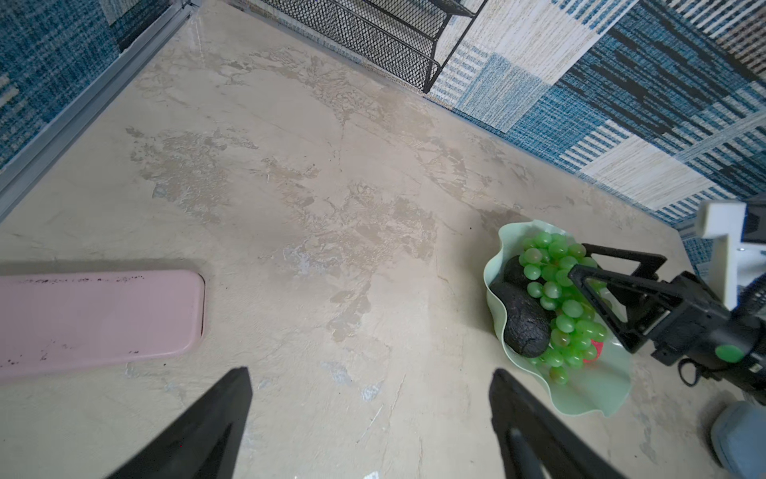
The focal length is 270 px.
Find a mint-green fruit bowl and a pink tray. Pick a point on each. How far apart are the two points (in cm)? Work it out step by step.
Mint-green fruit bowl: pixel (597, 390), depth ~ 33.1 cm
Pink tray: pixel (81, 320), depth ~ 20.3 cm
Gap across the image ~ 51.4 cm
Depth gap = 33.1 - 20.3 = 12.8 cm
Total distance = sqrt(gap across the image**2 + depth gap**2) = sqrt(51.4**2 + 12.8**2) = 53.0 cm
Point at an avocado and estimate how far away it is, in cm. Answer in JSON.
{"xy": [528, 325], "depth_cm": 30.9}
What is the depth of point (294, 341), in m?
0.28
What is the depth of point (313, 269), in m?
0.31
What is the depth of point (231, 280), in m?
0.28
